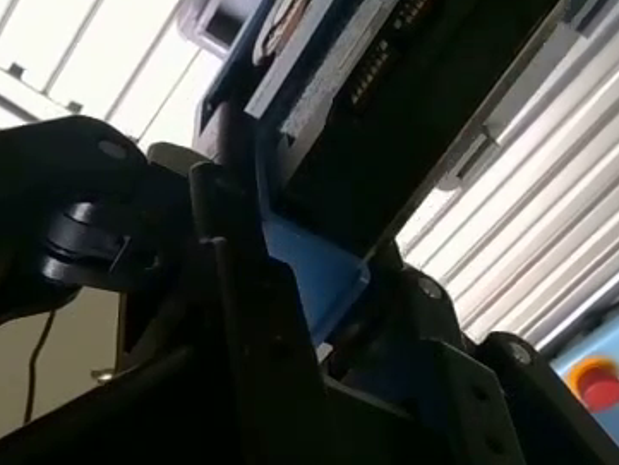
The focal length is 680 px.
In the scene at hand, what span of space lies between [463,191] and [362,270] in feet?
1.11

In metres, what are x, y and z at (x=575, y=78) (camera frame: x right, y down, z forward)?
(0.161, -0.094, 0.419)

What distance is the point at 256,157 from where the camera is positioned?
5.45 inches

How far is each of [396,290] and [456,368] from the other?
0.03m

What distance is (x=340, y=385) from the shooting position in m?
0.09

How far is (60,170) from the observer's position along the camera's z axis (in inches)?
3.76

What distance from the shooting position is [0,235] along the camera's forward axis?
88 millimetres

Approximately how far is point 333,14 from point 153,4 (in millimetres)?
264

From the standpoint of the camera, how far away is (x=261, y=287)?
0.301 ft

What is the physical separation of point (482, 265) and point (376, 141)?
37.6cm

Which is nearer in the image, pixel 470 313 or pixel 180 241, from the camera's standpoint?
pixel 180 241

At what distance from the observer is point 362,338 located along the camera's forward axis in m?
0.13

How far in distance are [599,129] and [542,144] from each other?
0.119 ft

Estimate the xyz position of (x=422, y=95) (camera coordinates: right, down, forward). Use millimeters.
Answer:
(20, -25, 122)

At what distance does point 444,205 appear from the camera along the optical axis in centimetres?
45.6

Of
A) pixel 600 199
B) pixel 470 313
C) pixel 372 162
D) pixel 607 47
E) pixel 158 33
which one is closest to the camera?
pixel 372 162

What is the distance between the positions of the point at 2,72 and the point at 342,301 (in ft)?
1.11

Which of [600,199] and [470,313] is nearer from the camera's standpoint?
[600,199]

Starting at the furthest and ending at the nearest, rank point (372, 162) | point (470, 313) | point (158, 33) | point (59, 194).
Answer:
point (470, 313), point (158, 33), point (372, 162), point (59, 194)

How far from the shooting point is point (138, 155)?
0.11 m

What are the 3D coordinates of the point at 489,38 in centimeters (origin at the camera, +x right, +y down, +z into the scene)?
(3.1, -3.4, 11.8)

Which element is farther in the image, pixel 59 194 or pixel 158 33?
pixel 158 33

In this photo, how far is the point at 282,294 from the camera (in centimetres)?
9.2
